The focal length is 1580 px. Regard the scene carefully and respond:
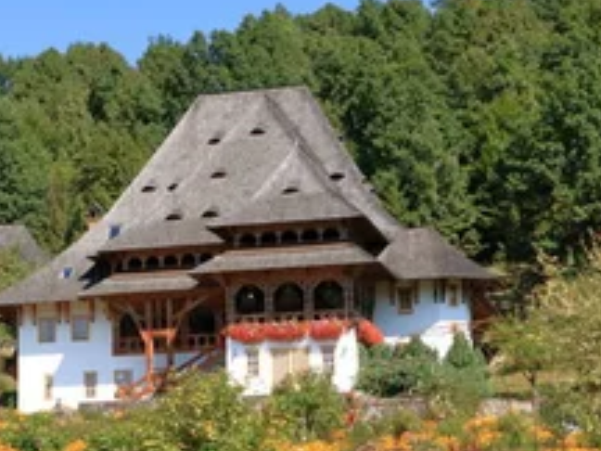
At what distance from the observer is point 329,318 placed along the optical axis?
148 ft

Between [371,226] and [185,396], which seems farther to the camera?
[371,226]

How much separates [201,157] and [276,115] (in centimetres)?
280

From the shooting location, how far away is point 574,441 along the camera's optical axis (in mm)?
20500

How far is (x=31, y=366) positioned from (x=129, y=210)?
5.86 metres

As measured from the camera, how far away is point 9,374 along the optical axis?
5366 cm

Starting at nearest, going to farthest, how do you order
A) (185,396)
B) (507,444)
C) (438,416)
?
(185,396) → (507,444) → (438,416)

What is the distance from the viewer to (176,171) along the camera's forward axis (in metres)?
50.9

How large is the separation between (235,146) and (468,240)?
41.6 ft

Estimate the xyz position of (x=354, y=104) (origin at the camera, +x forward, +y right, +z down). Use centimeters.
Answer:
(6517, 218, -493)

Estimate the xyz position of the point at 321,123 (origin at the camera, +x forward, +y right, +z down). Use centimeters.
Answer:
(5212, 66, -332)

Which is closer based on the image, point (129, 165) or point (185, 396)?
point (185, 396)

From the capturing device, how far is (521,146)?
57729mm

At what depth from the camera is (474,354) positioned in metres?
43.5

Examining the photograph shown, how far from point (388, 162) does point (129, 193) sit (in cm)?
1494

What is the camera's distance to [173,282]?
152 ft

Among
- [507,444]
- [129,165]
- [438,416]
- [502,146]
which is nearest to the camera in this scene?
[507,444]

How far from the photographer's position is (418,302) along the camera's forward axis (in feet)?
152

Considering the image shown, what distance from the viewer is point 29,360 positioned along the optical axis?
4891 cm

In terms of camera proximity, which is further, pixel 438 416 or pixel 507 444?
pixel 438 416

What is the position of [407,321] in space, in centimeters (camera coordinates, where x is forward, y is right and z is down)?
(4613, 307, 279)

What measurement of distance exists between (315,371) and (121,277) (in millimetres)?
9354

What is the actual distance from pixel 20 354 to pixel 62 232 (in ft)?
76.2
